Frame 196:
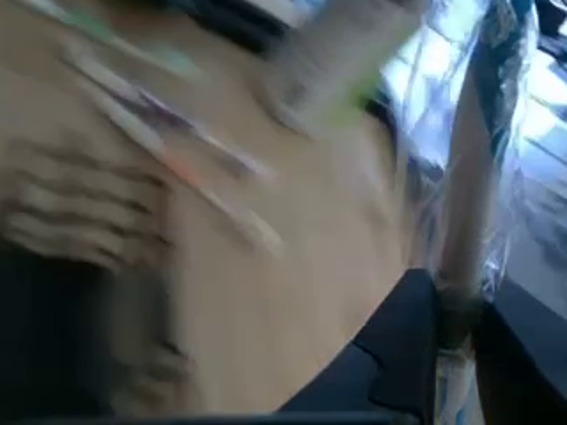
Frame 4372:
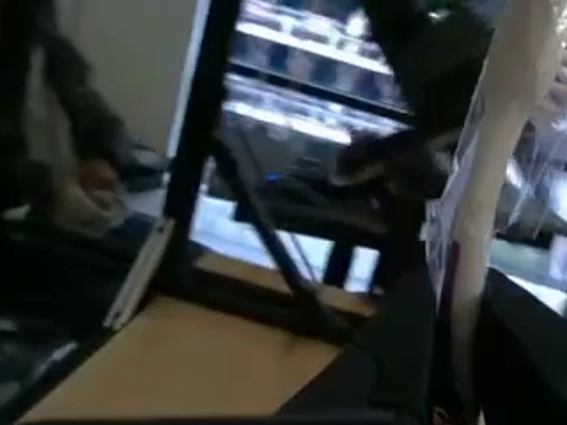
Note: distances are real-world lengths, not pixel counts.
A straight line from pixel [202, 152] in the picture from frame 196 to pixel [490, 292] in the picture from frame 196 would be 462 mm long.
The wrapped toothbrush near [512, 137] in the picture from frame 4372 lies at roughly 88 mm from the camera.
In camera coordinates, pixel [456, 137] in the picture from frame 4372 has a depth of 383 mm.
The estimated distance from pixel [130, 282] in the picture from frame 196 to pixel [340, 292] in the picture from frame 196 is 198 mm.
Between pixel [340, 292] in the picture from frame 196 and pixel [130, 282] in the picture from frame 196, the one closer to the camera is pixel [130, 282] in the picture from frame 196.
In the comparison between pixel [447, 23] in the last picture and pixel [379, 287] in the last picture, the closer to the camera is pixel [447, 23] in the last picture.
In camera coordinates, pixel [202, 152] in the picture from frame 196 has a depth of 533 mm.
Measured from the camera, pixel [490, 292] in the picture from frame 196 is 87 mm away.
